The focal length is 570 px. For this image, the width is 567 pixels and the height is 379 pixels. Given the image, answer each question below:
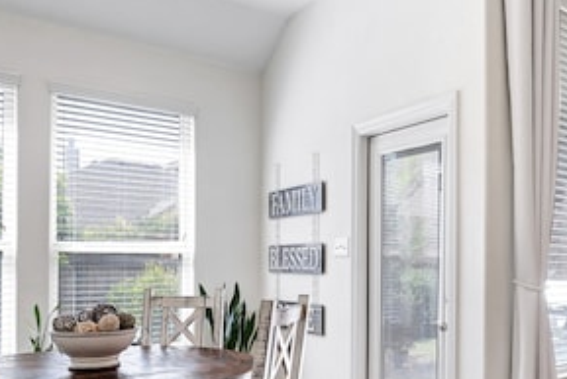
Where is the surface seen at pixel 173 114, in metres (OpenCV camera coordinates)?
(-0.75, -0.52, 4.62)

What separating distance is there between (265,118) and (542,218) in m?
2.66

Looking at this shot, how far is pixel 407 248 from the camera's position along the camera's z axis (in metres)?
3.25

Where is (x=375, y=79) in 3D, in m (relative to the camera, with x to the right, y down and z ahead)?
(0.57, -0.65, 3.48)

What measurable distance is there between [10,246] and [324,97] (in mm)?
2170

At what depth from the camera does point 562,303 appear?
2896 millimetres

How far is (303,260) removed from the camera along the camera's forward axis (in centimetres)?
400

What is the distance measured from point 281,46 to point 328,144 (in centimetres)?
112

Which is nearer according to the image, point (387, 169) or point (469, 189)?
point (469, 189)

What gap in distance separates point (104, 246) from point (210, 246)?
0.72 meters

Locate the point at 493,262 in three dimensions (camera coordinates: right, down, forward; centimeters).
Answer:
(101, 34, 260)

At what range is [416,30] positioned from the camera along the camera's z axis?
317 centimetres

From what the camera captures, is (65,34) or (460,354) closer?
(460,354)

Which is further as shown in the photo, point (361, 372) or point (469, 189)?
point (361, 372)

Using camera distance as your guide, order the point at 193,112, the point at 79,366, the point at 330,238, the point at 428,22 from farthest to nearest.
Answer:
the point at 193,112
the point at 330,238
the point at 428,22
the point at 79,366

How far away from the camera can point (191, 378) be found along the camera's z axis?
213 centimetres

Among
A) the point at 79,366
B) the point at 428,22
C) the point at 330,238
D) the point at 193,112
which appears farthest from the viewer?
the point at 193,112

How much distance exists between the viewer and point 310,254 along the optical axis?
3918 mm

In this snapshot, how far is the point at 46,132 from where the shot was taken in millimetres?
4162

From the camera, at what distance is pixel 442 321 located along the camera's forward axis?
284 centimetres

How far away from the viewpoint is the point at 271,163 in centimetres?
464

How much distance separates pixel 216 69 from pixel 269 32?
50 cm

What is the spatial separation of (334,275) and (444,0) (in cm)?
175
